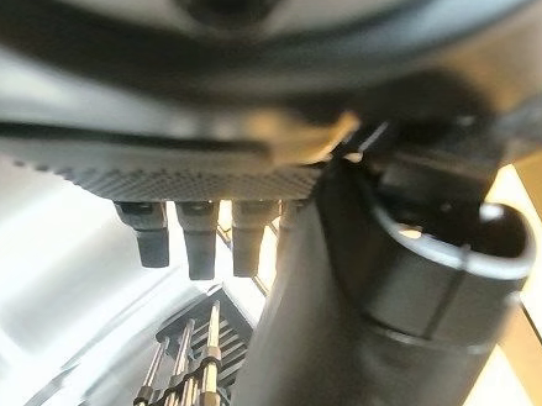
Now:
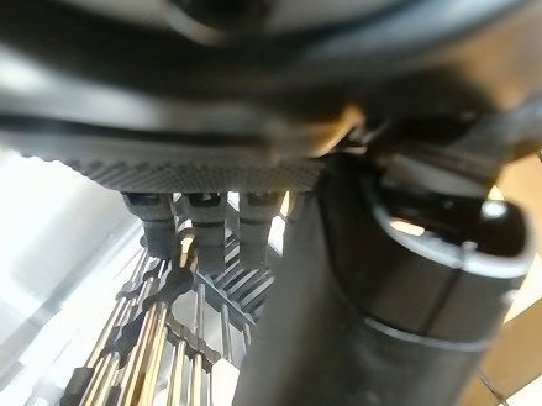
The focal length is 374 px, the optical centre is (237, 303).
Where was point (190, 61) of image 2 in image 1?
on the gripper
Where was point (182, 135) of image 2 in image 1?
on the gripper
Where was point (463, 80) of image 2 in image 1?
on the gripper
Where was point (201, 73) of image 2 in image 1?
on the gripper
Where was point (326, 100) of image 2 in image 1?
on the gripper
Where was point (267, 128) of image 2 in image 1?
on the gripper
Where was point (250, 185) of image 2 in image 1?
on the gripper
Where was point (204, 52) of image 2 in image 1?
on the gripper
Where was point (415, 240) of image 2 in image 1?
on the gripper
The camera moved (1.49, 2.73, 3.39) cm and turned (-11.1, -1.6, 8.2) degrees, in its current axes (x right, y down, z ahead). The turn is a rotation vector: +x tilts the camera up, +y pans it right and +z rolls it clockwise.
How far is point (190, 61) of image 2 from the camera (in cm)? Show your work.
Match in image 1: it moves with the camera, so can't triangulate
Depth ≈ 4.4 cm
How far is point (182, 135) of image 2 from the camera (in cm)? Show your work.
Match in image 1: it moves with the camera, so can't triangulate
Depth ≈ 5.4 cm
